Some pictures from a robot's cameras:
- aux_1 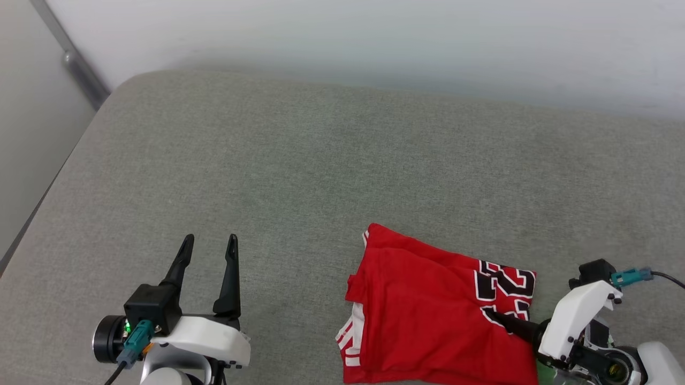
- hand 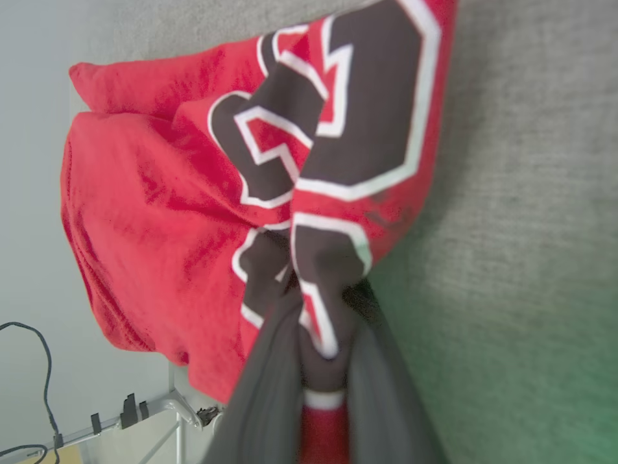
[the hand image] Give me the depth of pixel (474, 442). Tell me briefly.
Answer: The camera sees pixel (474, 442) at a depth of 85 mm.
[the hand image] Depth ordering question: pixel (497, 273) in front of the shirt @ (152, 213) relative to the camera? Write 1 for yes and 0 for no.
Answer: 1
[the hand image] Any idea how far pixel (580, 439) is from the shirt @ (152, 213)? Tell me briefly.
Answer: Going straight from pixel (580, 439) to the shirt @ (152, 213) covers 155 mm.
